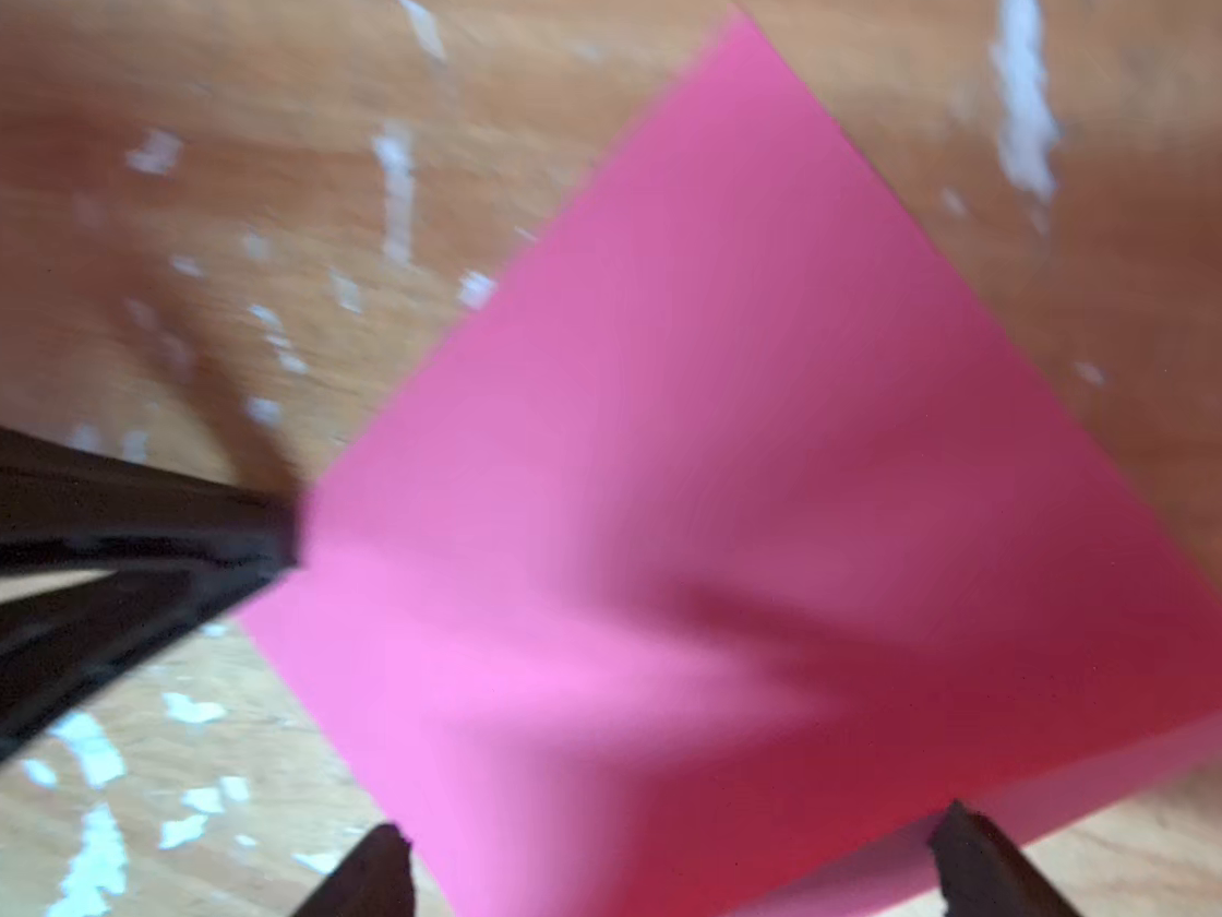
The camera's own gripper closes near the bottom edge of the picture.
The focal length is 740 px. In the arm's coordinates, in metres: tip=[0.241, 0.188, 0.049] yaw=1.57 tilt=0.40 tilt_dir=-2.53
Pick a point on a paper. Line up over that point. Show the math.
Paper: at (740, 582)
Going straight down, the gripper lands at: (731, 721)
Error right in the picture ≈ 0.001 m
Error up in the picture ≈ 0.024 m
Picture right, in the arm's axes = (cos(yaw), sin(yaw)) = (cos(1.57), sin(1.57)) = (0.001, 1.000)
Picture up, in the arm's axes = (-sin(yaw), cos(yaw)) = (-1.000, 0.001)
Move = error right * picture right + error up * picture up = 0.001 * (0.001, 1.000) + 0.024 * (-1.000, 0.001) = (-0.024, 0.001) m
Target = tip + move = (0.241, 0.188) + (-0.024, 0.001) = (0.217, 0.189) m
Distance to move = sqrt((-0.024)^2 + 0.001^2) = 0.024 m
Lined up before moving (within 0.02 m)? 0.024 >= 0.02, so no
